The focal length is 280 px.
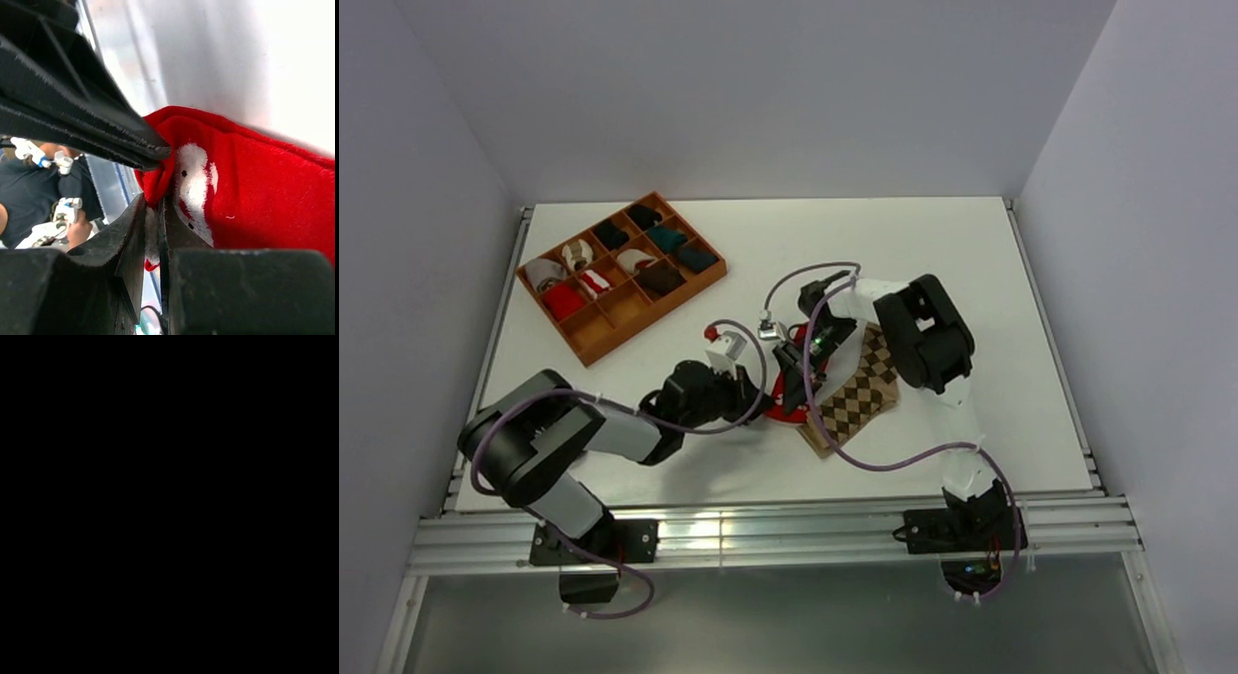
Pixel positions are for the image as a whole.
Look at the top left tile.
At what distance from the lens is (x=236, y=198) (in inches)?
4.09

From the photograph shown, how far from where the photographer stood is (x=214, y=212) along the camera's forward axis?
11.3 centimetres

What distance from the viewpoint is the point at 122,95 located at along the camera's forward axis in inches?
5.07

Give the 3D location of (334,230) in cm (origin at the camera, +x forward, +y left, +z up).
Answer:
(7.6, -4.6, -1.7)

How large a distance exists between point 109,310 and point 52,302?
31mm

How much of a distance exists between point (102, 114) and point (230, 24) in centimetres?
5.7

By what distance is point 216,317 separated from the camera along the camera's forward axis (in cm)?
3.0

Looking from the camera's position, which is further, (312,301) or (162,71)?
(162,71)

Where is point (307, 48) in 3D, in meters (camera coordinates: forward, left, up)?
(0.074, -0.038, 0.032)

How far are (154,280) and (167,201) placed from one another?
27.4 cm

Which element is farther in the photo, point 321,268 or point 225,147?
point 225,147

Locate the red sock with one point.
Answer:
(283, 202)

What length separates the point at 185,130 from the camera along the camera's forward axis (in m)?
0.13

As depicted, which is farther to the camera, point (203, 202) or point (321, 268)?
point (203, 202)

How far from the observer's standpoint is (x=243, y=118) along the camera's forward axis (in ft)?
0.35

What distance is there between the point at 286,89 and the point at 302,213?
38mm

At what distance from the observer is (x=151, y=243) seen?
132mm

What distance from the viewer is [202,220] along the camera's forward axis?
0.12m
